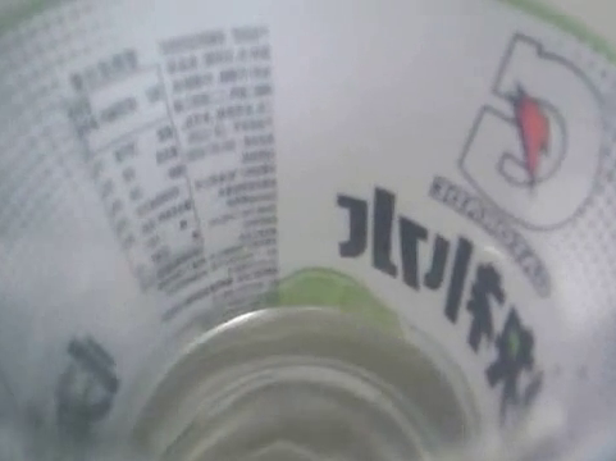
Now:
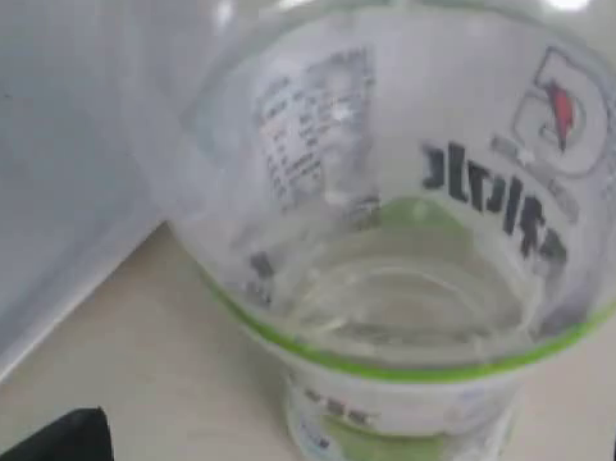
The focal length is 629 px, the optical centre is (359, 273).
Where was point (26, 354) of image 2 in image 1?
out of view
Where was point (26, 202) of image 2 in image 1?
out of view
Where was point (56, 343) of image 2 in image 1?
out of view
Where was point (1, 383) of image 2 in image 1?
out of view
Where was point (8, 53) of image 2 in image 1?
out of view
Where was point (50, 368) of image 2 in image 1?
out of view
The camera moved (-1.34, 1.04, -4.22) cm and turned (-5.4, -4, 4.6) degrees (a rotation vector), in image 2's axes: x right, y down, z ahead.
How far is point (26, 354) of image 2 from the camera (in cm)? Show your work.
Match in image 1: out of view, so can't triangulate
Estimated depth ≈ 23.9 cm
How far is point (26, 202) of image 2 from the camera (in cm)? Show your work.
Match in image 1: out of view, so can't triangulate
Estimated depth ≈ 27.4 cm
